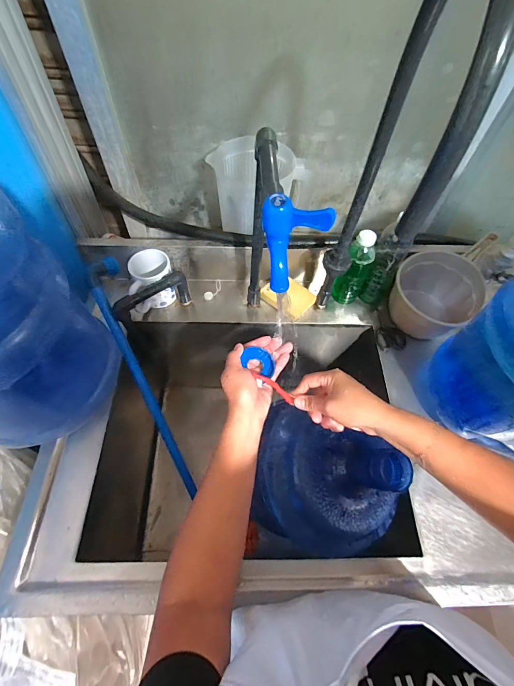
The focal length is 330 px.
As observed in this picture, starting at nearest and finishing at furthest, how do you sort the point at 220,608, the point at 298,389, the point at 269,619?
1. the point at 269,619
2. the point at 220,608
3. the point at 298,389

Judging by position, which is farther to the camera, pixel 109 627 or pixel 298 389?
pixel 109 627

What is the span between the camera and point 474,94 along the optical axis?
21.6 cm

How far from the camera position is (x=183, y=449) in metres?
1.206

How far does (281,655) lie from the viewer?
0.250 m

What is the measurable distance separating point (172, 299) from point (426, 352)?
1.829ft

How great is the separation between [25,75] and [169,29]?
0.238 meters

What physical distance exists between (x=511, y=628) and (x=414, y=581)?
3.628 feet

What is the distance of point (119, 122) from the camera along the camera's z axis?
60.2cm

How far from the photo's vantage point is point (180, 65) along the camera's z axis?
0.540 meters

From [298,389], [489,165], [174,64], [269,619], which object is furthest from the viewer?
[489,165]

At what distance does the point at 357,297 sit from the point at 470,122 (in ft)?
1.734

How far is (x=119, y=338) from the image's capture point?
638 mm

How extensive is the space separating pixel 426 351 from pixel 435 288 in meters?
0.154

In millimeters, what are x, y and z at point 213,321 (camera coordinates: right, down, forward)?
(-100, -51, 756)

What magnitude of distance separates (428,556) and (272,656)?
36.8 cm

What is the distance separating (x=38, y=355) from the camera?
0.426 meters

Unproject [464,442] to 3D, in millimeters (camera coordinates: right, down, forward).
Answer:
(225, 108, 353)

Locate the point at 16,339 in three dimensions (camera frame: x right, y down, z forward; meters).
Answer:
(-0.290, -0.005, 0.393)

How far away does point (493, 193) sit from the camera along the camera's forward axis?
0.737m

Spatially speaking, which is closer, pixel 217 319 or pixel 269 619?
pixel 269 619

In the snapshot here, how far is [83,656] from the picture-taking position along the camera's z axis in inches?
24.20

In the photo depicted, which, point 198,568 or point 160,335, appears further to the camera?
point 160,335
